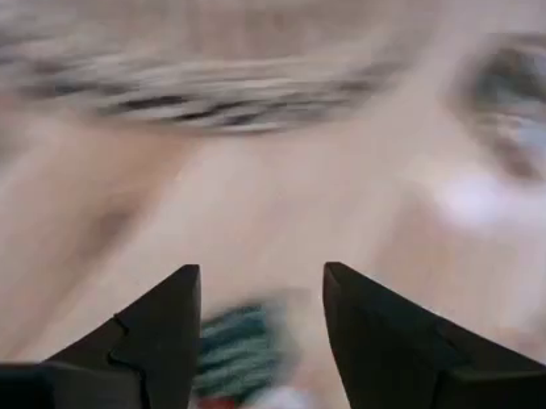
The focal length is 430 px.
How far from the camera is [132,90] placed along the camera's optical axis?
6.05 inches

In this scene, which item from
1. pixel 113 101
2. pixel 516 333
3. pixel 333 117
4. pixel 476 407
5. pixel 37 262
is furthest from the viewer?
pixel 516 333

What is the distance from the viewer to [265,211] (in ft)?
0.579

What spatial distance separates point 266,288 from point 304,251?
2.6cm

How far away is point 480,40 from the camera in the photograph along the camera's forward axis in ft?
1.038

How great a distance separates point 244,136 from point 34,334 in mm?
108

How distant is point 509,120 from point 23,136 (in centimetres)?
29.9

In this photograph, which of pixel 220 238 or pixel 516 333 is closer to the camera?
pixel 220 238

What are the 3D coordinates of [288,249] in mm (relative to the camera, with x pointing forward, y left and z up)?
(178, -6, -18)

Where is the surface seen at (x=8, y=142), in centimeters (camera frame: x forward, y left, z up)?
(12.8, 8.5, 2.0)

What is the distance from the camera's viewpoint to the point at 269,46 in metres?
0.199

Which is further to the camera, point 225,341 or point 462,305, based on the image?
point 462,305

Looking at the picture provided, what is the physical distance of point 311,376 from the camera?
0.167 meters

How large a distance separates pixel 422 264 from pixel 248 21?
145 millimetres

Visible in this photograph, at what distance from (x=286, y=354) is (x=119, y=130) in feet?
0.343

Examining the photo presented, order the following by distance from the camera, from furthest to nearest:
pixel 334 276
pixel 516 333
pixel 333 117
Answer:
pixel 516 333 > pixel 333 117 > pixel 334 276

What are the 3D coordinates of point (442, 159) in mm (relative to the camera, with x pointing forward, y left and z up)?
(253, -95, 25)

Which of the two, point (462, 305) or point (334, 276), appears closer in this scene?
point (334, 276)

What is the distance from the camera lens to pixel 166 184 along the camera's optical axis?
15.5 cm

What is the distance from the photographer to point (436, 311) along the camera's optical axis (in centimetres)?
21.6

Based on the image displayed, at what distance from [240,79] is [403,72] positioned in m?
0.116

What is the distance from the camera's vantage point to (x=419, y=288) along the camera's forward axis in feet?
0.701

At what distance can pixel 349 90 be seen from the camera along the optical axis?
22.2 cm
